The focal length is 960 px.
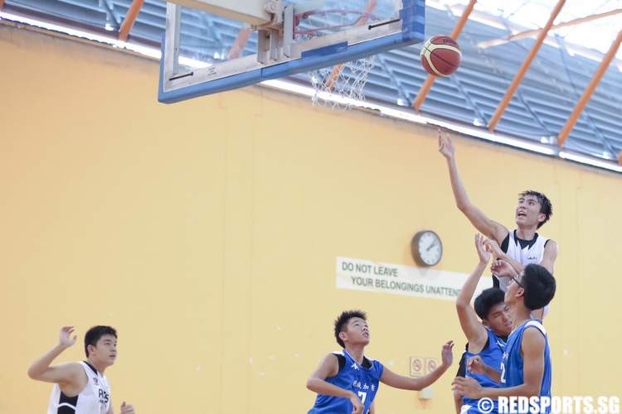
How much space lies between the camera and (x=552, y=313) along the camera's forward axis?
10680 mm

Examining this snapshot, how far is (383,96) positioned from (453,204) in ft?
4.53

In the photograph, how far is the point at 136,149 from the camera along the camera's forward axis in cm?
809

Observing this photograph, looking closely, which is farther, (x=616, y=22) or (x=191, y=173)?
(x=616, y=22)

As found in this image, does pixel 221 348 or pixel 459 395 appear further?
pixel 221 348

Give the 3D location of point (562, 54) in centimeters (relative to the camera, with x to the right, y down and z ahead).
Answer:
(303, -184, 1160)

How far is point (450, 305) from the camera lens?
9.95 metres

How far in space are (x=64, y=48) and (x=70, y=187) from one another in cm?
115

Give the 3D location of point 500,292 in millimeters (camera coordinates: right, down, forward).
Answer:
(1084, 491, 5512)

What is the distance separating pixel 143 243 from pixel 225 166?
1.09 meters

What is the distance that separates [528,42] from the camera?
11086 millimetres

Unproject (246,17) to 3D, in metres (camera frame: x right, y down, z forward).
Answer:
(-0.40, -1.17, 5.97)

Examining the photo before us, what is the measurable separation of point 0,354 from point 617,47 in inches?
297

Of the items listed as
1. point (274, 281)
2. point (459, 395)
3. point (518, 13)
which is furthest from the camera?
point (518, 13)

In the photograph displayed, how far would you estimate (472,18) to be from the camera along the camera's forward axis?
10.8 meters

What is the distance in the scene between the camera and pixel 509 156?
10.8m

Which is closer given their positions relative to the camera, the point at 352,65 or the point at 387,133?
the point at 352,65

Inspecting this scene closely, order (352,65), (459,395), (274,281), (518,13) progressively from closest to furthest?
1. (459,395)
2. (352,65)
3. (274,281)
4. (518,13)

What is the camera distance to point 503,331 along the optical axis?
5.68 m

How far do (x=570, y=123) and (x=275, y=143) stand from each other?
4.02 meters

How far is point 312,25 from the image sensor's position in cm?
596

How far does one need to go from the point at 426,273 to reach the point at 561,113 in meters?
2.99

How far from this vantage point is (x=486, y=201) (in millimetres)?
10508
